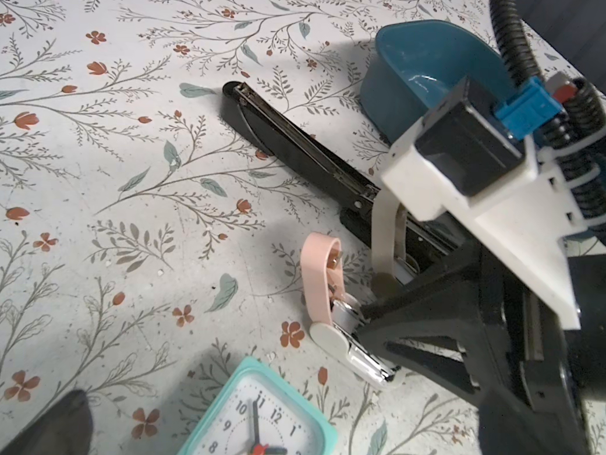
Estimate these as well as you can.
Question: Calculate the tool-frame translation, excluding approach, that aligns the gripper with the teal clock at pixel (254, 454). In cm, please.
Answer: 1.3 cm left, 10.1 cm down

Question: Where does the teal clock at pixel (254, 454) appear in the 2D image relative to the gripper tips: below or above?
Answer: below

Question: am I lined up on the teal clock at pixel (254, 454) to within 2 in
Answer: no

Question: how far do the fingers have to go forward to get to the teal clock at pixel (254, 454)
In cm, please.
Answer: roughly 5.1 cm

